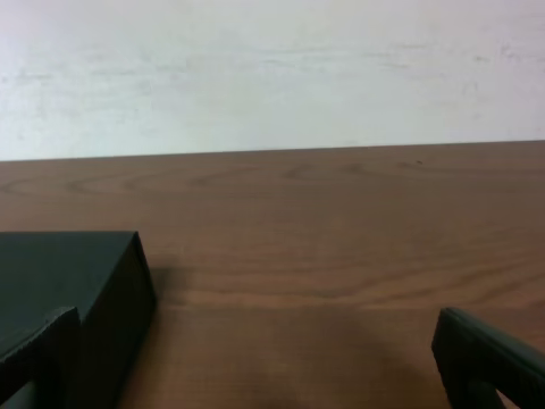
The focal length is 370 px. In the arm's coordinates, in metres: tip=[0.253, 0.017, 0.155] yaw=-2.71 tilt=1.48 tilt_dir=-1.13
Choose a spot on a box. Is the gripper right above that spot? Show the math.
Box: at (9, 289)
Where the gripper would land: below the picture
Error right in the picture ≈ -0.172 m
Error up in the picture ≈ 0.118 m
Picture right, in the arm's axes = (cos(yaw), sin(yaw)) = (cos(-2.71), sin(-2.71)) = (-0.908, -0.418)
Picture up, in the arm's axes = (-sin(yaw), cos(yaw)) = (0.418, -0.908)
Move = error right × picture right + error up × picture up = -0.172 × (-0.908, -0.418) + 0.118 × (0.418, -0.908) = (0.205, -0.035) m
Target = tip + move = (0.253, 0.017) + (0.205, -0.035) = (0.458, -0.018) m
Distance to move = √(0.205² + (-0.035)²) = 0.208 m
Lined up (within 0.02 m)? 0.208 ≥ 0.02, so no
